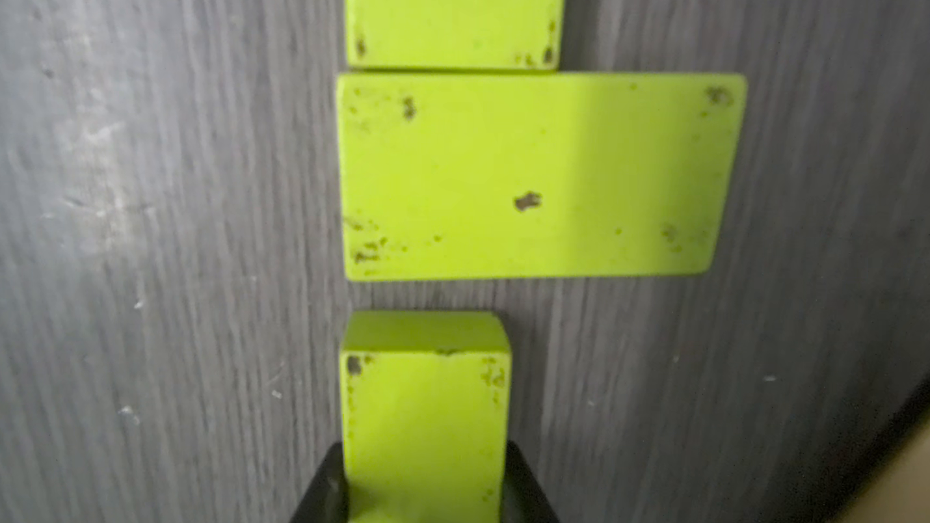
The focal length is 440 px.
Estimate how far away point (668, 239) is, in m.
0.072
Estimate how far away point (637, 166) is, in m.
0.068
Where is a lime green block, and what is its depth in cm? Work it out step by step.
Pixel: (427, 414)
Endpoints: (343, 455), (505, 455)
Apparent size = 505 - 343 = 162 px
Physical size ≈ 2.9 cm
Distance = focal length × physical size / apparent size = 440 × 2.9 / 162 = 7.9 cm
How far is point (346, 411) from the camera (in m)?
0.074
